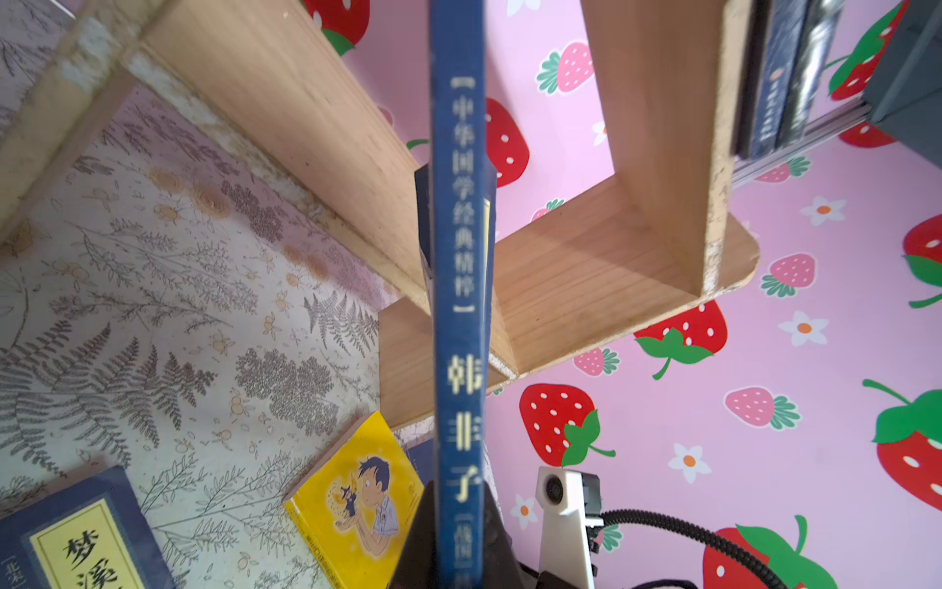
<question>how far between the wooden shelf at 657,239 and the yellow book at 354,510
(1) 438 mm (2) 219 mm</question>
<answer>(1) 438 mm</answer>
